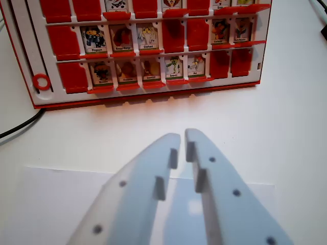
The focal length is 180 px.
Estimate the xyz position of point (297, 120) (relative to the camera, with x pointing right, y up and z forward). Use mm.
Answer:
(184, -5, 247)

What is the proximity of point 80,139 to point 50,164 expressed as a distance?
0.04m

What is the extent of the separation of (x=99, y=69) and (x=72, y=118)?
7.5 cm

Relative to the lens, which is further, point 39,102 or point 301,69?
point 301,69

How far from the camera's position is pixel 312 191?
0.677 ft

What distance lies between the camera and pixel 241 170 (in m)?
0.21

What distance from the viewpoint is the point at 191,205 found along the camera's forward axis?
191 mm

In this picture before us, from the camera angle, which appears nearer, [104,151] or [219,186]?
[219,186]

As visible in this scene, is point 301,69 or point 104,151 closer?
point 104,151

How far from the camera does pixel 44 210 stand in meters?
0.19

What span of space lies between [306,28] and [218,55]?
0.23 m

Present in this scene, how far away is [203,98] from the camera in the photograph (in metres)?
0.26

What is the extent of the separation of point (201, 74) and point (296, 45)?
197 millimetres

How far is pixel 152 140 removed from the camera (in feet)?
0.74

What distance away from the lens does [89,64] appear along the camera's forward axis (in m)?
0.22

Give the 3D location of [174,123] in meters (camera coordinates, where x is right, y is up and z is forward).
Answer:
(0.013, -0.008, 0.238)

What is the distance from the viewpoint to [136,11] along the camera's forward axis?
0.655 ft
